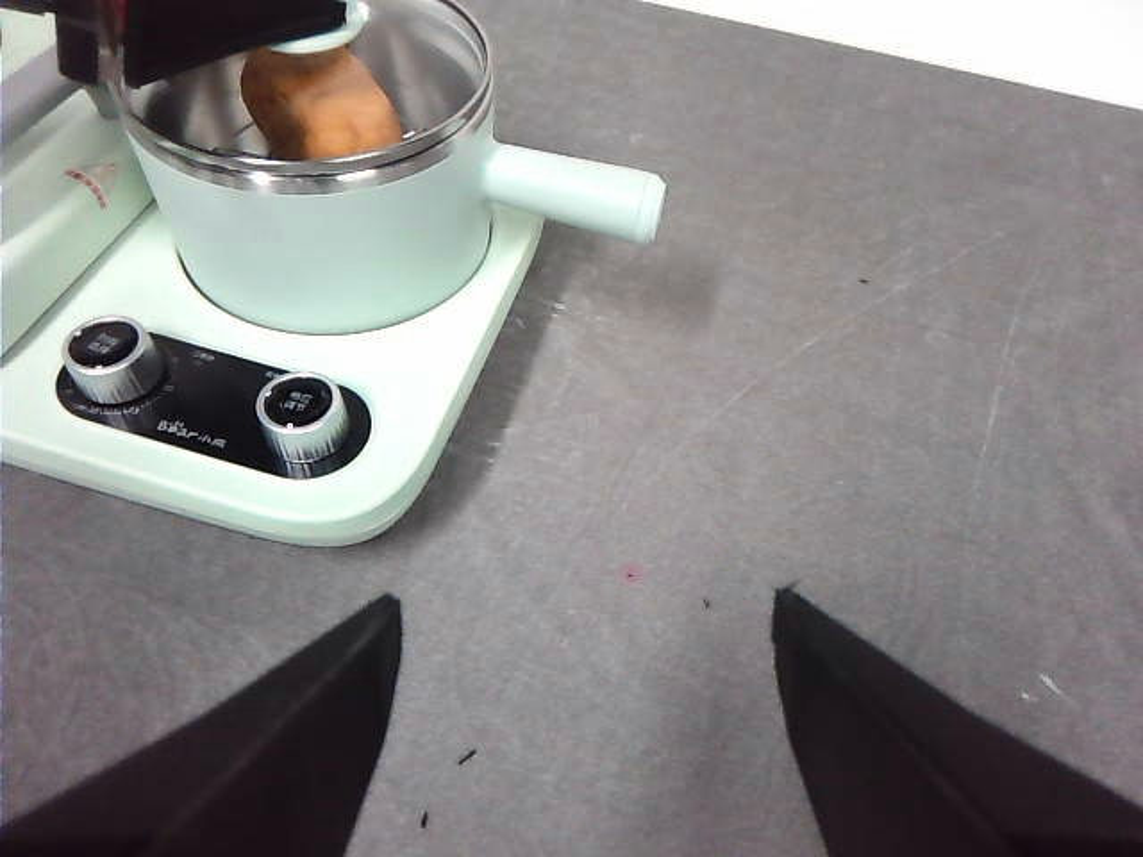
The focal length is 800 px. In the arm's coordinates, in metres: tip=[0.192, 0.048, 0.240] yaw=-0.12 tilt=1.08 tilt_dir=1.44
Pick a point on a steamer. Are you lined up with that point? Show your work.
Steamer: pixel (313, 234)
Going straight down, the gripper lands: below the picture
Error right in the picture ≈ -0.109 m
Error up in the picture ≈ 0.211 m
Picture right, in the arm's axes = (cos(yaw), sin(yaw)) = (cos(-0.12), sin(-0.12)) = (0.993, -0.120)
Picture up, in the arm's axes = (-sin(yaw), cos(yaw)) = (0.120, 0.993)
Move = error right * picture right + error up * picture up = -0.109 * (0.993, -0.120) + 0.211 * (0.120, 0.993) = (-0.083, 0.223) m
New position = tip + move = (0.192, 0.048) + (-0.083, 0.223) = (0.109, 0.271) m
Distance to move = sqrt((-0.083)^2 + 0.223^2) = 0.238 m
Lined up (within 0.02 m)? 0.238 >= 0.02, so no
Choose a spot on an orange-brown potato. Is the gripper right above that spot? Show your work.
Orange-brown potato: pixel (318, 99)
Going straight down, the gripper lands: below the picture
Error right in the picture ≈ -0.113 m
Error up in the picture ≈ 0.271 m
Picture right, in the arm's axes = (cos(yaw), sin(yaw)) = (cos(-0.12), sin(-0.12)) = (0.993, -0.120)
Picture up, in the arm's axes = (-sin(yaw), cos(yaw)) = (0.120, 0.993)
Move = error right * picture right + error up * picture up = -0.113 * (0.993, -0.120) + 0.271 * (0.120, 0.993) = (-0.080, 0.283) m
New position = tip + move = (0.192, 0.048) + (-0.080, 0.283) = (0.112, 0.331) m
Distance to move = sqrt((-0.080)^2 + 0.283^2) = 0.294 m
Lined up (within 0.02 m)? 0.294 >= 0.02, so no
